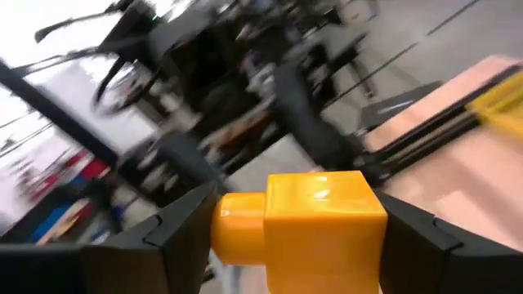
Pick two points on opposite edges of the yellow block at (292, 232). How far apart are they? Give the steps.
True span ≈ 5.6 cm
Endpoints: (212, 232), (384, 232)
Span in pixels = 384 - 212 = 172 px
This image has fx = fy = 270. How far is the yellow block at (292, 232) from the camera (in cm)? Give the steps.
Depth = focal length × true span / span in pixels = 270 × 5.6 / 172 = 8.8 cm
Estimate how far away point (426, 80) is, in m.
2.103
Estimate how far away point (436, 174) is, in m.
0.493
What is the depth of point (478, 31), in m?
2.110
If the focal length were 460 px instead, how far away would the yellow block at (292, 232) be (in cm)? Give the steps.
Depth = focal length × true span / span in pixels = 460 × 5.6 / 172 = 15.0 cm
